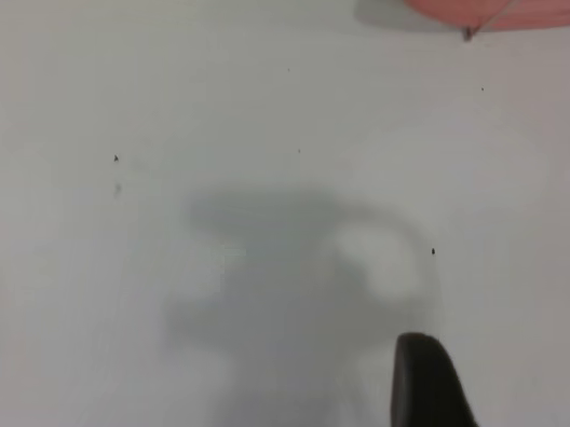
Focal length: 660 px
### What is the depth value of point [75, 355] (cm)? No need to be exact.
38 centimeters

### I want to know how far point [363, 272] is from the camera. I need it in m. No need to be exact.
0.36 meters

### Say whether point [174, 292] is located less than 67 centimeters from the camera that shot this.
yes

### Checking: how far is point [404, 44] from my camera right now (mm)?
373 millimeters

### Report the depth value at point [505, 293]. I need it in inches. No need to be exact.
14 inches

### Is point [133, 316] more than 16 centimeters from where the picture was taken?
yes

